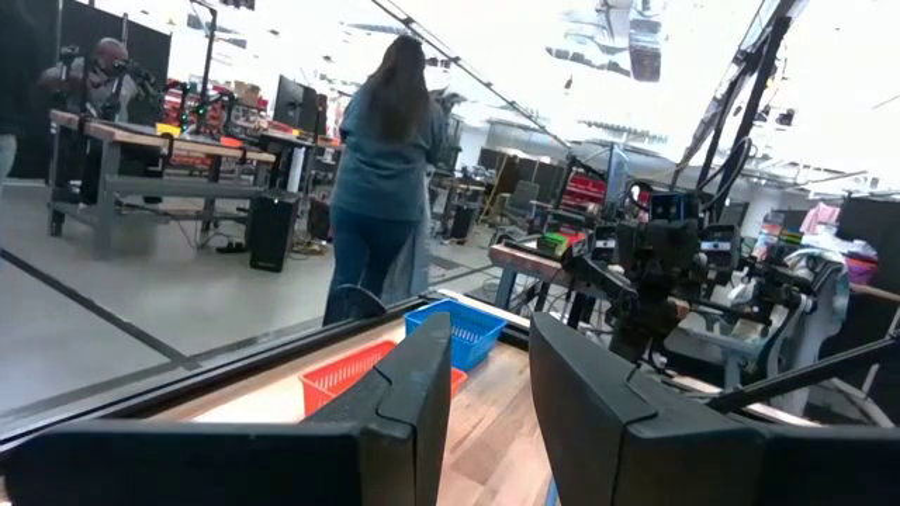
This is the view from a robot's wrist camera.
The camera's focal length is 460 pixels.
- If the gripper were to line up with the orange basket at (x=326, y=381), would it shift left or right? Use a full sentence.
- From the hand's current position, the orange basket at (x=326, y=381) is to the left.
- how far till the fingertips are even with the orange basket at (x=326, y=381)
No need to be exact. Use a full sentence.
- Along where the gripper points, the separation between its tips and the orange basket at (x=326, y=381) is 29 cm.
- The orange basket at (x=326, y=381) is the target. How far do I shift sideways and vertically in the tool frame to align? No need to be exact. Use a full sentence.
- The in-plane displacement from the gripper axis to the orange basket at (x=326, y=381) amounts to 14 cm to the left and 22 cm down.
